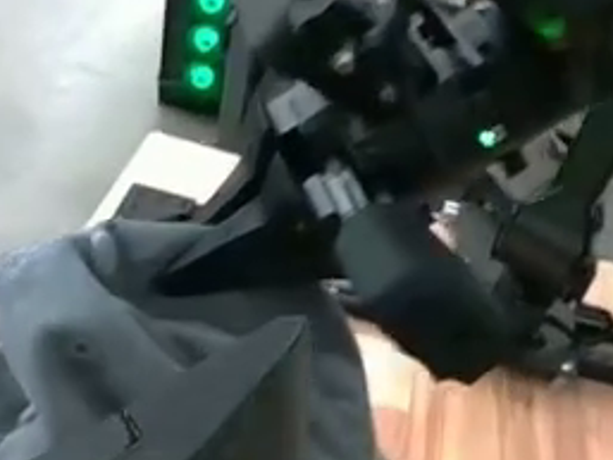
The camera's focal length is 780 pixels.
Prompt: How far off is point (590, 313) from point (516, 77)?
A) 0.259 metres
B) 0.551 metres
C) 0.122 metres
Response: B)

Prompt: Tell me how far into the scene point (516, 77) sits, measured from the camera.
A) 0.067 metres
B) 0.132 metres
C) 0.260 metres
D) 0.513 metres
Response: C)

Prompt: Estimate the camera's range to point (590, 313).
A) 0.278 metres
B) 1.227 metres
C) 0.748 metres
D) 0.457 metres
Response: C)

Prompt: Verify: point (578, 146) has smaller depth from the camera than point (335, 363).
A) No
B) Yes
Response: A)

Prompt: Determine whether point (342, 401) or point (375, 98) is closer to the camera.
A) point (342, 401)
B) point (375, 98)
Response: B)

